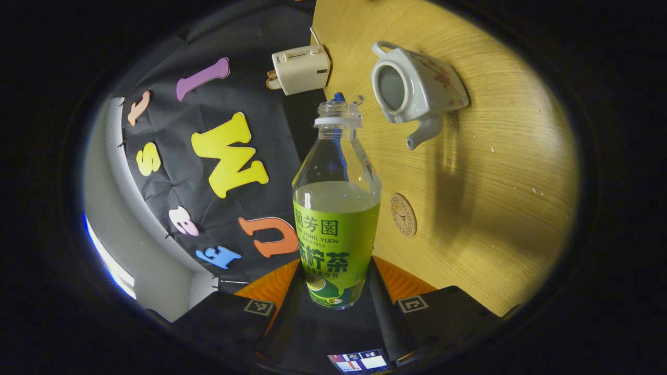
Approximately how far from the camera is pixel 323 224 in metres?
0.086

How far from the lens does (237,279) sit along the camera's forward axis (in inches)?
33.99

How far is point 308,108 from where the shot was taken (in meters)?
0.558

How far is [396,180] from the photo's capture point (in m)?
0.286

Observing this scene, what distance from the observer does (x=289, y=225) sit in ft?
2.399

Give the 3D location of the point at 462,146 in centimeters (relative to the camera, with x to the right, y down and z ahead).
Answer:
(11.9, -4.7, 11.4)

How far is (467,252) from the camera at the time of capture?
0.135m

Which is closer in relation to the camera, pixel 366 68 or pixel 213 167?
pixel 366 68

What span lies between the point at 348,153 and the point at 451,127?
0.117m

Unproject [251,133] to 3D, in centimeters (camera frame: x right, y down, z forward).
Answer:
(-31.8, -25.3, 55.4)

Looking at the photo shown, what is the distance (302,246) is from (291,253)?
815 mm

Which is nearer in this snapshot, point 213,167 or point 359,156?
point 359,156

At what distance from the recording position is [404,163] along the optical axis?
0.240 meters

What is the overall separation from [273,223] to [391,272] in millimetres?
711

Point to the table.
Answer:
[495, 182]

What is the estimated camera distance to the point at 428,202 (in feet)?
0.673

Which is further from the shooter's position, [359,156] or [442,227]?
[442,227]

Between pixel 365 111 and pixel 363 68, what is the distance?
0.106 meters
